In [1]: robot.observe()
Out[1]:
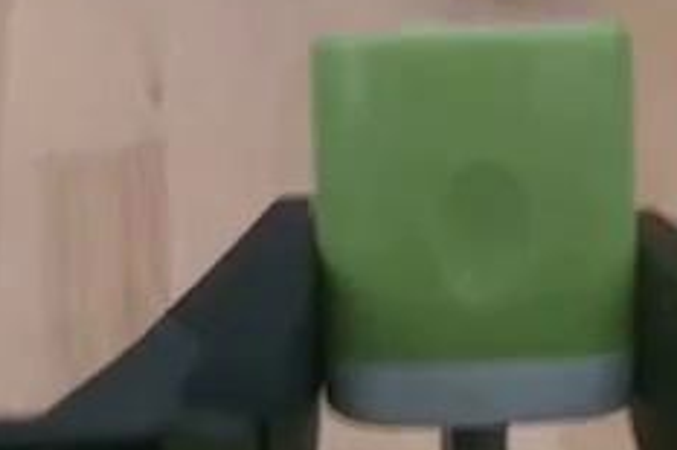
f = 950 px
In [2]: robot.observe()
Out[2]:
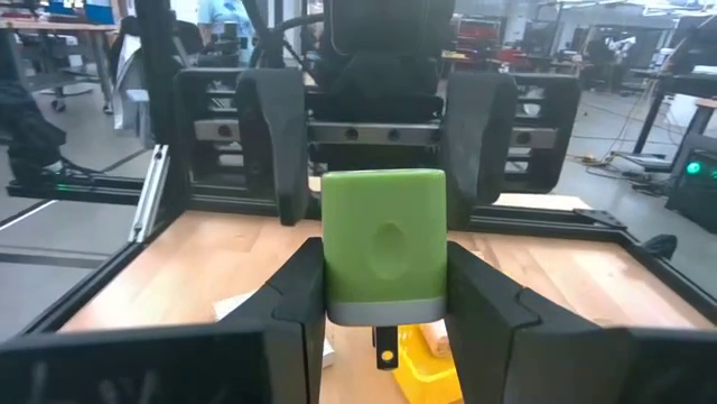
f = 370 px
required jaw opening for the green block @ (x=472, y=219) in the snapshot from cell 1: 1.1 inches.
